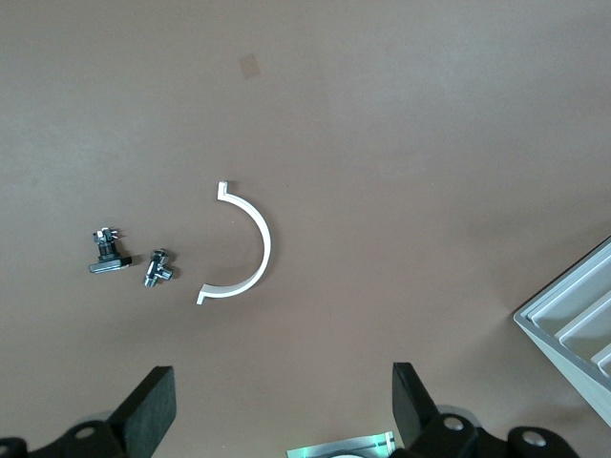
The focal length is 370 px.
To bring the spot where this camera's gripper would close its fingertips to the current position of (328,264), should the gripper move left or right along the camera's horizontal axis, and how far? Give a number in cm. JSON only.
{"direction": "right", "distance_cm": 4.2}

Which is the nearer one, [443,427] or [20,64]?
[443,427]

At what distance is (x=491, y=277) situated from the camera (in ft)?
1.915

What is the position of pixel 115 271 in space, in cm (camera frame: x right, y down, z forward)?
(-30.2, 6.0, 57.5)

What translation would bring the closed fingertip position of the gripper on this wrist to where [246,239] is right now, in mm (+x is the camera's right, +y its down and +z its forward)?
(-84, -52, 402)

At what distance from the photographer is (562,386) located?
2.062 ft

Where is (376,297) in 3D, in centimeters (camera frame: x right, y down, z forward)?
(10.8, 10.2, 58.9)

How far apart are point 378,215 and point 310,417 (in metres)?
0.370

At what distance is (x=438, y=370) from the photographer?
0.620 metres

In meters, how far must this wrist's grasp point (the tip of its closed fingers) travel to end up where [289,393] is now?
0.509

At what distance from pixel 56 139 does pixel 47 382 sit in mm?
403

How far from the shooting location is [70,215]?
1.820ft

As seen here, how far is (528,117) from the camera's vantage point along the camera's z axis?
53.0 centimetres

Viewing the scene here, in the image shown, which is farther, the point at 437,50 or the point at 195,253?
the point at 195,253

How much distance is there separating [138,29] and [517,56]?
0.524 metres

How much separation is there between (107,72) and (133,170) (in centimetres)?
13.7

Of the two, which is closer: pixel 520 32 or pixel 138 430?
pixel 138 430

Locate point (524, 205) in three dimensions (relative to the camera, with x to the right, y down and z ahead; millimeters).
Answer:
(329, -42, 559)

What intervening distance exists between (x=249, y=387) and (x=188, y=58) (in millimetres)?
521

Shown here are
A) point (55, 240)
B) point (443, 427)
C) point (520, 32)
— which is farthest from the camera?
point (55, 240)

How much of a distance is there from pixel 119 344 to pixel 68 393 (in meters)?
0.134

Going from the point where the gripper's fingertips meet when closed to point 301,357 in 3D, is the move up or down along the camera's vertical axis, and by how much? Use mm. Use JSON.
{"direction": "down", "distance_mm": 144}

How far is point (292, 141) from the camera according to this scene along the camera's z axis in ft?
1.753

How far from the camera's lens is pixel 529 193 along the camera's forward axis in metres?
0.554

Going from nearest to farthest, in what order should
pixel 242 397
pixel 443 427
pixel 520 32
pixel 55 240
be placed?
1. pixel 443 427
2. pixel 520 32
3. pixel 55 240
4. pixel 242 397

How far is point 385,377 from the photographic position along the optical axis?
2.039 ft

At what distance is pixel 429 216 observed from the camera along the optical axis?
56.1 cm
